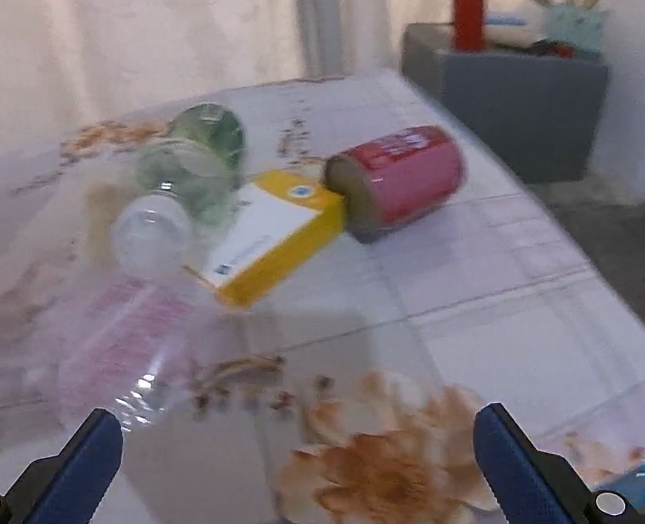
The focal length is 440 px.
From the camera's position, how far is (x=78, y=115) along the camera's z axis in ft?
3.20

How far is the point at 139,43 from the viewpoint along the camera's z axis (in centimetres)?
88.1

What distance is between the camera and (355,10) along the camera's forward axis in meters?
0.93

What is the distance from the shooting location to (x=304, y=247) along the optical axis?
293 mm

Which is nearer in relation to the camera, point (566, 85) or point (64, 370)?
point (64, 370)

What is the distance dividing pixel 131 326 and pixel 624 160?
1.37m

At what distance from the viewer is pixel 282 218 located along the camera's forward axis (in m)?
0.29

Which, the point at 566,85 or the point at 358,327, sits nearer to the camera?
the point at 358,327

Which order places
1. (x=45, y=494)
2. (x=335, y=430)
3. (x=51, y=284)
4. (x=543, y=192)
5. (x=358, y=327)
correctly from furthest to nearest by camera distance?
(x=543, y=192)
(x=51, y=284)
(x=358, y=327)
(x=335, y=430)
(x=45, y=494)

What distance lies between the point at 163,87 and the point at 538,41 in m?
0.96

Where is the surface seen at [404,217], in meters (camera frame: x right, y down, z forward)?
(0.056, -0.031, 0.296)

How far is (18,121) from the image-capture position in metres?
0.94

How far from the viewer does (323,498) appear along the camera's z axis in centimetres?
18.2

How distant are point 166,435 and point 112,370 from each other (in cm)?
6.3

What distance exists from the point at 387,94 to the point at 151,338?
40.4 cm

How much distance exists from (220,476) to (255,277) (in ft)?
0.40

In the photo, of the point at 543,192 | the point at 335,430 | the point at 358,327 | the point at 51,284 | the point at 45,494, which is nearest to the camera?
the point at 45,494

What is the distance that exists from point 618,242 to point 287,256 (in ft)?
3.38

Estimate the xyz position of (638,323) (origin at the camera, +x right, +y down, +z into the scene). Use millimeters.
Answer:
(211, 36, 231)

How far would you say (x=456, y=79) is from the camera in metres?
0.91

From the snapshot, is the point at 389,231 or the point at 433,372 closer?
the point at 433,372

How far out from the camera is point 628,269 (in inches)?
34.21

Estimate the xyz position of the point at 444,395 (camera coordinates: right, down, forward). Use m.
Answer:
(0.066, 0.070, 0.218)
